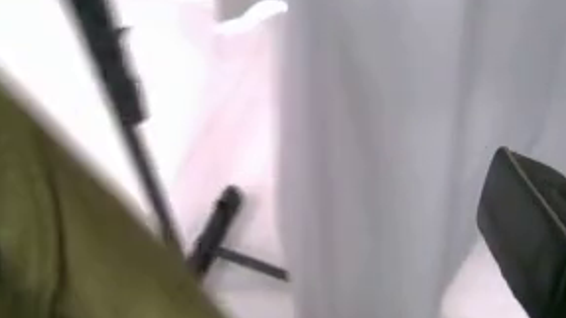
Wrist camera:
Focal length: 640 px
If I'm looking through this camera, how far away is the point at x=373, y=137? No need to be exact. Tell me briefly.
Depth: 431 mm.
Report the depth value at the point at x=196, y=247. No need to be exact. Tell me briefly.
Looks like 1166 mm.
Depth reading at the point at x=304, y=2? No need to be exact. Tell me briefly.
Roughly 333 mm.
In this picture, how far from the camera is the point at x=413, y=14? No need to be exact. Tell me briefly.
Depth: 367 mm.
Distance from the point at x=267, y=105 to the point at x=373, y=137? No need to be exact. Tell me briefly.
Close to 972 mm.
